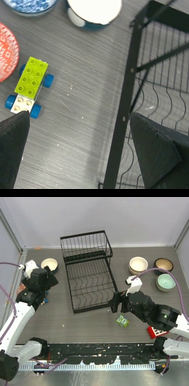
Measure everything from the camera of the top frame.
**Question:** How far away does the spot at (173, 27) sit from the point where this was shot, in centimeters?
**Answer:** 42.1 cm.

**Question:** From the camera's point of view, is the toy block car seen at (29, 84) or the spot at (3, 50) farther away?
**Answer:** The spot at (3, 50).

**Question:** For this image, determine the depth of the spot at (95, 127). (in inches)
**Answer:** 14.0 in.

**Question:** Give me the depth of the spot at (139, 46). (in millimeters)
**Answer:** 332 mm.

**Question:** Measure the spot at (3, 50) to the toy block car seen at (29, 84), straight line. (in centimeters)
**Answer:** 10.5 cm.

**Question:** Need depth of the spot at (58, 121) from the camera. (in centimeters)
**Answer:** 33.5 cm.

